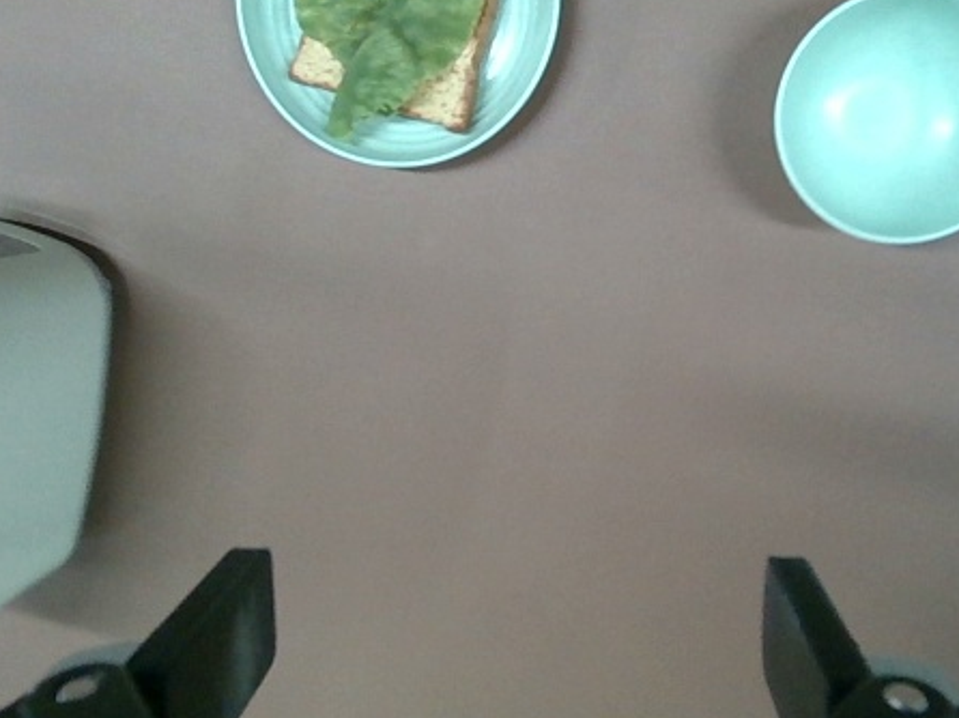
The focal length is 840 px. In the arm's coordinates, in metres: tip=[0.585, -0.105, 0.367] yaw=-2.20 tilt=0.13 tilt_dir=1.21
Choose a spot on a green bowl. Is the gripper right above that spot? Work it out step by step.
Green bowl: pixel (906, 99)
Going straight down, the gripper lands at: (628, 313)
Gap right in the picture ≈ 0.163 m
Gap up in the picture ≈ 0.126 m
Picture right, in the arm's axes = (cos(yaw), sin(yaw)) = (cos(-2.20), sin(-2.20)) = (-0.589, -0.808)
Picture up, in the arm's axes = (-sin(yaw), cos(yaw)) = (0.808, -0.589)
Move = gap right × picture right + gap up × picture up = 0.163 × (-0.589, -0.808) + 0.126 × (0.808, -0.589) = (0.006, -0.206) m
Goal = tip + move = (0.585, -0.105) + (0.006, -0.206) = (0.591, -0.311) m
Length of the move = √(0.006² + (-0.206)²) = 0.206 m
Lined up (within 0.02 m)? 0.206 ≥ 0.02, so no
